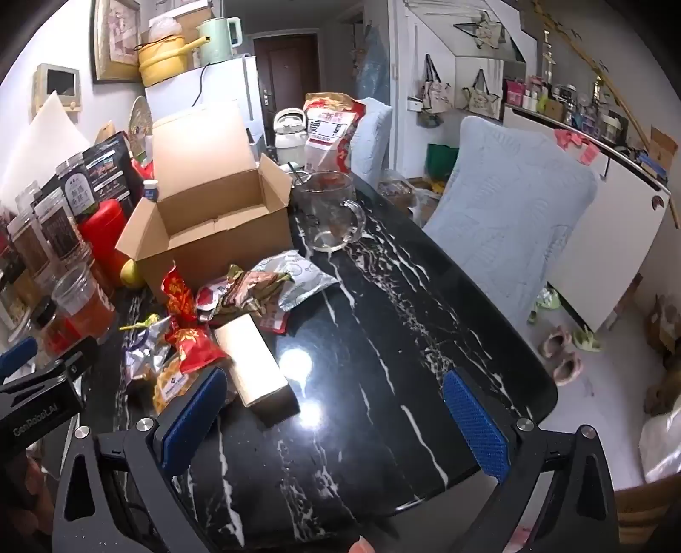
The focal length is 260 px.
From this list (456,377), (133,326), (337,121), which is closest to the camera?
(456,377)

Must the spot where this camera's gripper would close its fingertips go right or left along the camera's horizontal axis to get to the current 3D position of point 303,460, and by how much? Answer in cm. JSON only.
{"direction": "left", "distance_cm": 3.0}

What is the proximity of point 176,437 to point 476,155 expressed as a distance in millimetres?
812

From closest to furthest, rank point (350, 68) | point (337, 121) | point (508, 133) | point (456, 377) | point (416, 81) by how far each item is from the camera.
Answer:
1. point (456, 377)
2. point (337, 121)
3. point (508, 133)
4. point (416, 81)
5. point (350, 68)

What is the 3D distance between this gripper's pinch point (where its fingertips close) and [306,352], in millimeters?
159

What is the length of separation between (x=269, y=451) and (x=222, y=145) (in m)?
0.578

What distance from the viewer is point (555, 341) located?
1.022 m

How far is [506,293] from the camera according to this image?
1.815ft

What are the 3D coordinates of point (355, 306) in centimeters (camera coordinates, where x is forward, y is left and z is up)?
(32.7, -2.5, -2.0)

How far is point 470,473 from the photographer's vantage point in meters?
0.171

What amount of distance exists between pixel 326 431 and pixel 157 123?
730 millimetres

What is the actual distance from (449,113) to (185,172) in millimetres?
2275

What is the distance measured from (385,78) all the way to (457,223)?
175.7 centimetres

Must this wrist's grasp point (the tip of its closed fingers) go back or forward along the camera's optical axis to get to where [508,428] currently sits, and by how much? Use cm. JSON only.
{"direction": "back", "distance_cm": 6.7}

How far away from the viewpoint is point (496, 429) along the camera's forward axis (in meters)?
0.064

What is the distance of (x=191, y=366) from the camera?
0.660ft

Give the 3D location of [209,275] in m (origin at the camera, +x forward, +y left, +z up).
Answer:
(0.354, 0.185, 0.021)

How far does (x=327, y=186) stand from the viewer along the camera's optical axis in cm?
39.4

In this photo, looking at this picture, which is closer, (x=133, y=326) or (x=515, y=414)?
(x=515, y=414)

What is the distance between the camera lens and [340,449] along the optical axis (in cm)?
20.4

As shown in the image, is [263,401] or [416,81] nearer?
[263,401]

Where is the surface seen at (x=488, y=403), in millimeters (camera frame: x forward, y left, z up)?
(78, -56, -41)

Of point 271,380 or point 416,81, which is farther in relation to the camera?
point 416,81

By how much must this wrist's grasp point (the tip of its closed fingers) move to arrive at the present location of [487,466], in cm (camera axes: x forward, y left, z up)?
(-6.8, -4.9, -2.1)

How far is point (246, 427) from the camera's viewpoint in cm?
21.9

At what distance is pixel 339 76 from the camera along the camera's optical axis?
8.495 ft

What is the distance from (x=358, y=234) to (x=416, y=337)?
0.535 ft
